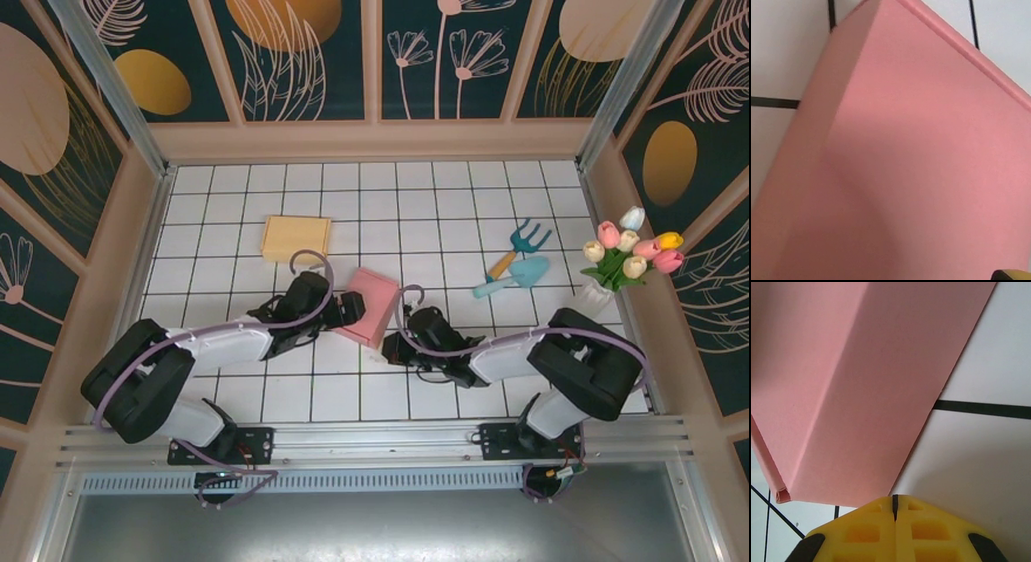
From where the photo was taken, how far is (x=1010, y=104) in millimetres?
162

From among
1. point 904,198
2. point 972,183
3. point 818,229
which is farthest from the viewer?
point 972,183

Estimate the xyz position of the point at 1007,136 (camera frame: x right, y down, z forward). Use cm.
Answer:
(4.8, -0.1, 15.6)

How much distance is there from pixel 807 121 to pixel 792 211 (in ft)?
0.13

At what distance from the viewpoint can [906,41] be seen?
13.1 centimetres

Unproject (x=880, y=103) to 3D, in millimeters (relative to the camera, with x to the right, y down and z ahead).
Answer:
(-4, -12, 118)

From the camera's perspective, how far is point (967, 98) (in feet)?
0.48

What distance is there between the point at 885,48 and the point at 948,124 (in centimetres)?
3.6

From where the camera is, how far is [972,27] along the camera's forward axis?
0.740 feet

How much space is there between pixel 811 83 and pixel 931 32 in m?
0.05

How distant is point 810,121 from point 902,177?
1.46 inches

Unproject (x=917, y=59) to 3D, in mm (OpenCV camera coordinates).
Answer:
(9, -29, 132)

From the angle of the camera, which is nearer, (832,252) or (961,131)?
(832,252)

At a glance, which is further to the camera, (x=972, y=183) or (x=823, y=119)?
(x=972, y=183)

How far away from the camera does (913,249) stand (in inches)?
4.55

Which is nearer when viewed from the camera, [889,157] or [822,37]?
[889,157]

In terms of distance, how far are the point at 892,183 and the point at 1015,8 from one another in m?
0.20

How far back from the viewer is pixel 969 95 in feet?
0.48

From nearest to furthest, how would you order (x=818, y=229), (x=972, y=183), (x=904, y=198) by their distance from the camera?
(x=818, y=229)
(x=904, y=198)
(x=972, y=183)

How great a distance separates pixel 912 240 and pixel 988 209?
0.04 metres

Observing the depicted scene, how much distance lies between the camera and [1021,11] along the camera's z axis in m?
0.26

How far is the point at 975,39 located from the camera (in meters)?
0.23

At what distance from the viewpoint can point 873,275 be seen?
0.10 metres
